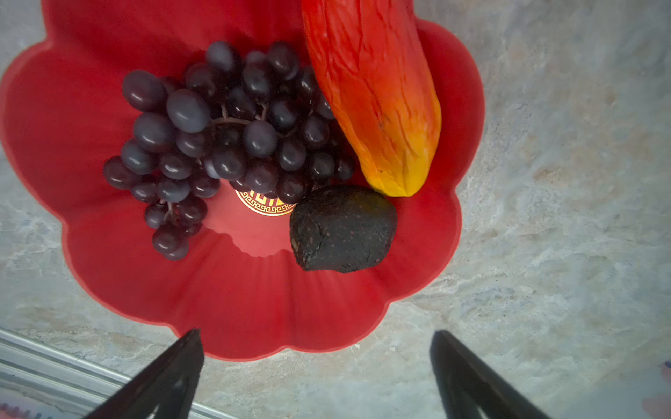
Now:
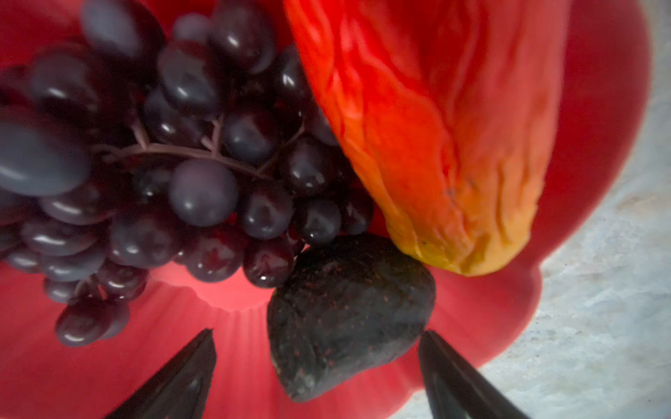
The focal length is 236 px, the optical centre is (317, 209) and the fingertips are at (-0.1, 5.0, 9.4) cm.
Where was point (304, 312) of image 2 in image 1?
[312, 209]
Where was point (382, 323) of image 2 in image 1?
[358, 218]
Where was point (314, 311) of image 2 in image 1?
[318, 208]
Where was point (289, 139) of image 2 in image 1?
[304, 116]
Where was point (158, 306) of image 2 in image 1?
[205, 247]
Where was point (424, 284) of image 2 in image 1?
[385, 205]
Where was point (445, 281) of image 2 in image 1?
[405, 217]
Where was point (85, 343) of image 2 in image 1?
[168, 252]
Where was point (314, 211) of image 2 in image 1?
[318, 158]
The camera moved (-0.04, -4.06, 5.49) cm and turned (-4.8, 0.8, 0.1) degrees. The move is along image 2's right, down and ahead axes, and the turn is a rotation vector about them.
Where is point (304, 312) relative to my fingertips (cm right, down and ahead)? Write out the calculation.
Match in image 1: (312, 209)
Lens distortion: small
Without the rotation = (312, 209) rotated by (4.8, -0.8, -0.1) degrees = (309, 189)
Shift in y = 189 − 312 = -123 px
Pixels from centre = 189 − 209 = -20 px
Depth = (focal length × move down − pixels from centre × move ahead) / shift = (236 × (-4.06) − (-20) × 5.49) / (-123) = (-958.16 − (-109.8)) / (-123) = -848.36 / (-123) = 6.9 cm
Right of the camera ≈ -0.4 cm
Down from the camera ≈ 2.8 cm
From the fingertips = (right, down, depth) − fingertips = (-0.4, 2.8, 6.9) − (-0.1, 5.0, 9.4) = (-0.3, -2.2, -2.5) cm
Between the fingers? no
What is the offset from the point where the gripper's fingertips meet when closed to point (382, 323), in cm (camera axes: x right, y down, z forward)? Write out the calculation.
Match in image 1: (358, 218)
Lens distortion: small
Without the rotation = (358, 218) rotated by (4.8, -0.8, -0.1) degrees = (355, 198)
Shift in y = 198 − 323 = -125 px
Pixels from centre = 198 − 209 = -11 px
Depth = (focal length × move down − pixels from centre × move ahead) / shift = (236 × (-4.06) − (-11) × 5.49) / (-125) = (-958.16 − (-60.39)) / (-125) = -897.77 / (-125) = 7.2 cm
Right of the camera ≈ 2.0 cm
Down from the camera ≈ 3.3 cm
From the fingertips = (right, down, depth) − fingertips = (2.0, 3.3, 7.2) − (-0.1, 5.0, 9.4) = (2.1, -1.7, -2.2) cm
Between the fingers? no
